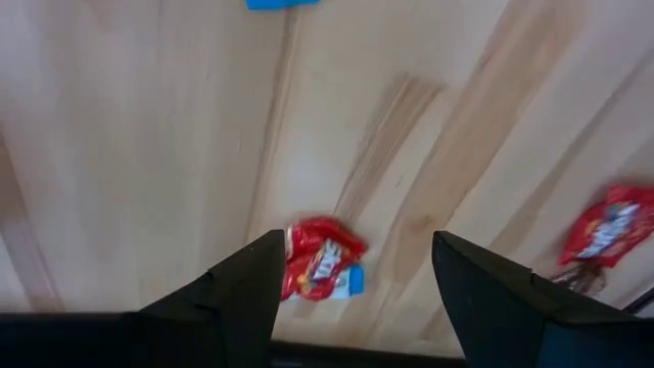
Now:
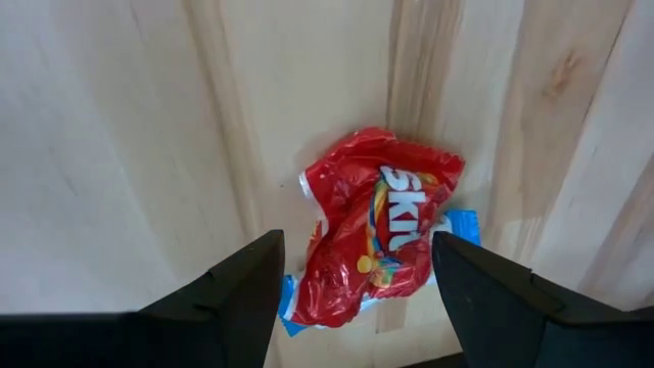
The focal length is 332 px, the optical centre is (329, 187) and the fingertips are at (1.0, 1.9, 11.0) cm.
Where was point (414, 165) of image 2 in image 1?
[343, 241]
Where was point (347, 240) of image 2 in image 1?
[297, 265]
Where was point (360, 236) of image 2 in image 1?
[304, 265]
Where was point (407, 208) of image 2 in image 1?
[330, 261]
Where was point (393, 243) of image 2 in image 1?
[317, 275]
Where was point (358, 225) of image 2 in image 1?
[305, 260]
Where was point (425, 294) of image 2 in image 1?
[327, 304]
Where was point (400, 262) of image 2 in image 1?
[317, 283]
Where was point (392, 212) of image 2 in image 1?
[323, 261]
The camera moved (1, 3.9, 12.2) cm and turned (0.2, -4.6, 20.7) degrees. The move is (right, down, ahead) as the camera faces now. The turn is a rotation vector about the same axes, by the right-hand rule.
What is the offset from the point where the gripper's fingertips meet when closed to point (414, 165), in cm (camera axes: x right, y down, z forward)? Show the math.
In image 1: (343, 241)
Lens distortion: small
Without the rotation = (343, 241) rotated by (-0.2, 4.6, -20.7) degrees = (388, 229)
Parallax in y = 229 - 165 = 64 px
Pixels from centre = 229 - 187 = 42 px
Depth = (focal length * move down - pixels from centre * move ahead) / parallax = (332 * 3.9 - 42 * 12.2) / 64 = (1294.8 - 512.4) / 64 = 782.4 / 64 = 12.2 cm
Right of the camera = (x - centre x) * depth / focal length = (414 - 329) * 12.2 / 332 = 3.1 cm
Down from the camera = (y - centre y) * depth / focal length = (165 - 187) * 12.2 / 332 = -0.8 cm
Offset = (right, down, depth) - fingertips = (3.1, -0.8, 12.2) - (1.0, 1.9, 11.0) = (2.1, -2.7, 1.2) cm
If I closed now, would that point be between the fingertips? no
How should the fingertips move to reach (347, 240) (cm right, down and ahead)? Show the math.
In image 1: (297, 265)
Lens distortion: small
Without the rotation = (297, 265) rotated by (-0.2, 4.6, -20.7) degrees = (353, 268)
Parallax in y = 268 - 240 = 28 px
Pixels from centre = 268 - 187 = 81 px
Depth = (focal length * move down - pixels from centre * move ahead) / parallax = (332 * 3.9 - 81 * 12.2) / 28 = (1294.8 - 988.2) / 28 = 306.6 / 28 = 11.0 cm
Right of the camera = (x - centre x) * depth / focal length = (347 - 329) * 11.0 / 332 = 0.6 cm
Down from the camera = (y - centre y) * depth / focal length = (240 - 187) * 11.0 / 332 = 1.8 cm
Offset = (right, down, depth) - fingertips = (0.6, 1.8, 11.0) - (1.0, 1.9, 11.0) = (-0.4, -0.1, 0.0) cm
If I closed now, would that point be between the fingertips? yes
